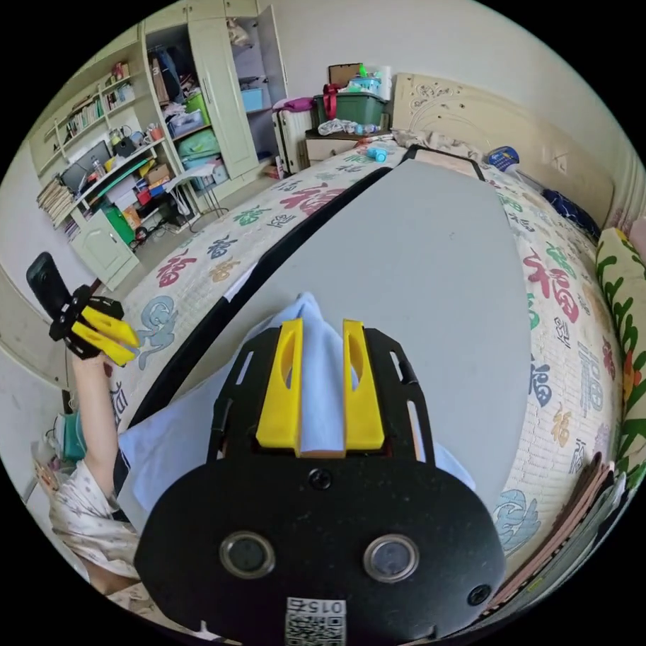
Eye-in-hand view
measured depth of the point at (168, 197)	58.0 in
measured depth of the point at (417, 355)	9.3 in
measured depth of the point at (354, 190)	20.7 in
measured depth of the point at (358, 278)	12.2 in
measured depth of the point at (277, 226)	17.0 in
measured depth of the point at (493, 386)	7.9 in
